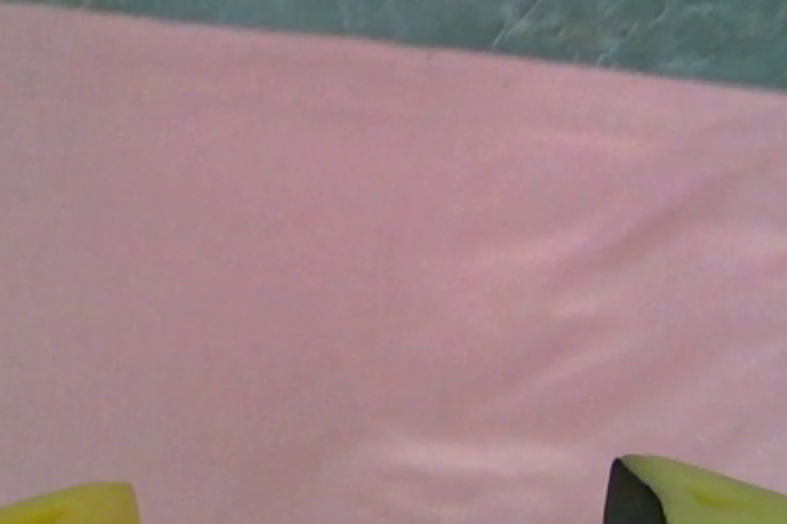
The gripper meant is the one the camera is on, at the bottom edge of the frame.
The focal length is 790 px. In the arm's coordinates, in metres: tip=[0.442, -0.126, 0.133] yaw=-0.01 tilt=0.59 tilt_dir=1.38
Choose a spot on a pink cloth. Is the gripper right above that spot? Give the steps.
Pink cloth: at (359, 297)
Where the gripper would land: (322, 398)
Error right in the picture ≈ 0.010 m
Error up in the picture ≈ 0.026 m
Picture right, in the arm's axes = (cos(yaw), sin(yaw)) = (cos(-0.01), sin(-0.01)) = (1.000, -0.010)
Picture up, in the arm's axes = (-sin(yaw), cos(yaw)) = (0.010, 1.000)
Move = error right × picture right + error up × picture up = 0.010 × (1.000, -0.010) + 0.026 × (0.010, 1.000) = (0.010, 0.026) m
Target = tip + move = (0.442, -0.126) + (0.010, 0.026) = (0.452, -0.100) m
Distance to move = √(0.010² + 0.026²) = 0.028 m
Lined up (within 0.02 m)? 0.028 ≥ 0.02, so no
